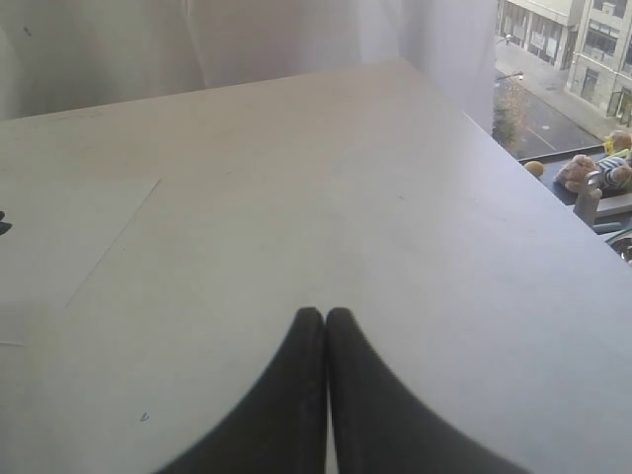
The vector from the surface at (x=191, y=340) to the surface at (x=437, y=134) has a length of 33.9 cm.
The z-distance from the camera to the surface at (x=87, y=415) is 28.6 cm.
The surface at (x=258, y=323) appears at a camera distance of 33.0 cm.
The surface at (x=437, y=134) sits 52.4 cm from the camera.
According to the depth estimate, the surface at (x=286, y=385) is 8.3 cm from the camera.
